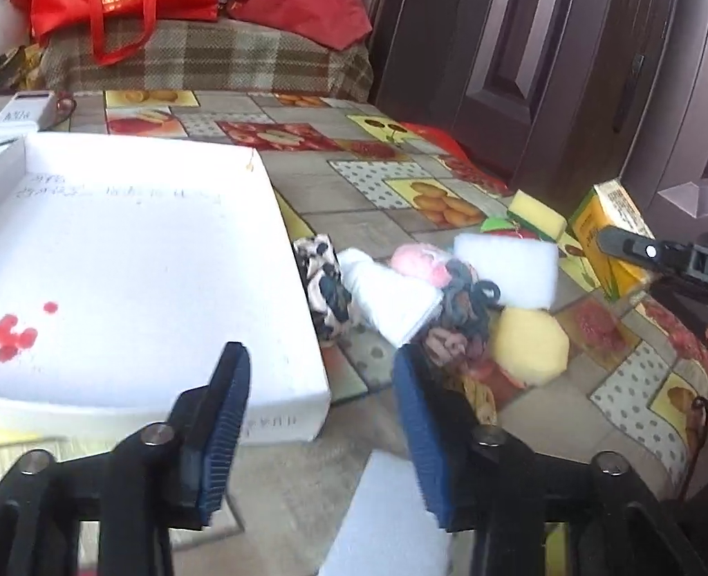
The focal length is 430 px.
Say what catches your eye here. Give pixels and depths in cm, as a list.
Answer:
- white foam block (380, 556): 15.5 cm
- white box (104, 280): 25.1 cm

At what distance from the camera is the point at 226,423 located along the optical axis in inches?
3.47

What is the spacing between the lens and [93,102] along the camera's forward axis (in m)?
0.523

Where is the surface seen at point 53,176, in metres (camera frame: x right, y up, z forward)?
(-0.294, 0.105, 0.332)

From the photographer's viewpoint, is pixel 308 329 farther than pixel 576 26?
No

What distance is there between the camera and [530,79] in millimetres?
825

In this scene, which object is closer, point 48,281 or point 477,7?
point 48,281

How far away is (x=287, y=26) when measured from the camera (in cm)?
77.7

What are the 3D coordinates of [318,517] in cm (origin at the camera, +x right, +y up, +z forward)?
(-1.5, -10.8, 17.8)

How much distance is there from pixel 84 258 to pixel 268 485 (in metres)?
0.205

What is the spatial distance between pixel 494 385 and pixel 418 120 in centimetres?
95.7

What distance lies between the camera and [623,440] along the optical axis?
0.263m

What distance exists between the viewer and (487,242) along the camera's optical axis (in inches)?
13.06

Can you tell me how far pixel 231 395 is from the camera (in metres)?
0.096

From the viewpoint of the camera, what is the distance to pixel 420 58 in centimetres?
97.1

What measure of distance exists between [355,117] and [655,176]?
23.37 inches

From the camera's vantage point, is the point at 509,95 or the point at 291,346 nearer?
the point at 291,346

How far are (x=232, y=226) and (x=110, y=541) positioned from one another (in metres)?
0.322
